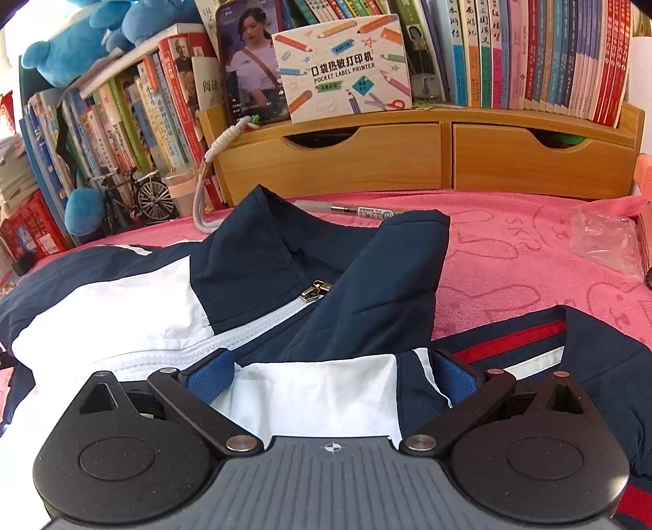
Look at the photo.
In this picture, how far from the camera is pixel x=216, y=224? 12.3 in.
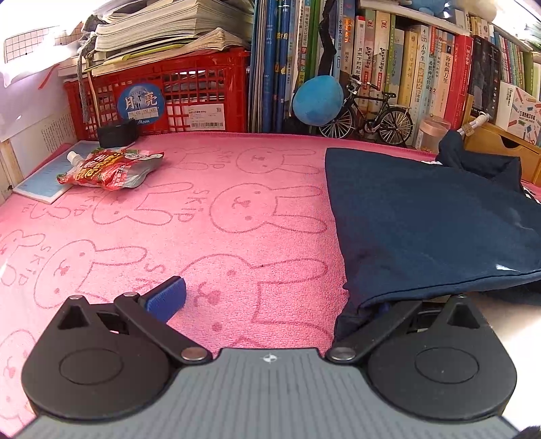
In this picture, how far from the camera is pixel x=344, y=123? 14.2 in.
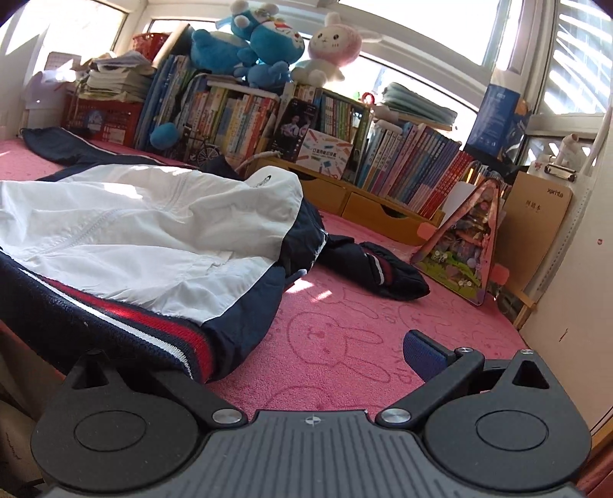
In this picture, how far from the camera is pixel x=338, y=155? 25.7 in.
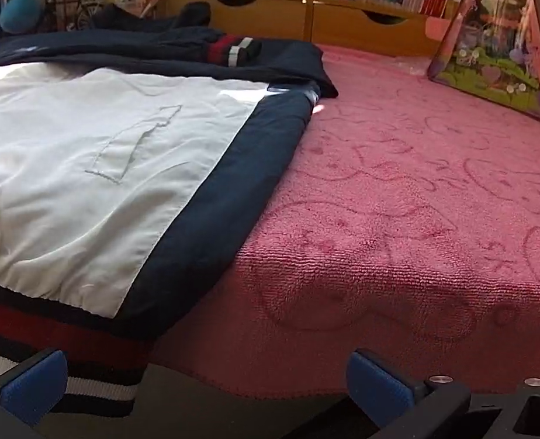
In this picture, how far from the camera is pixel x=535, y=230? 8.6 in.
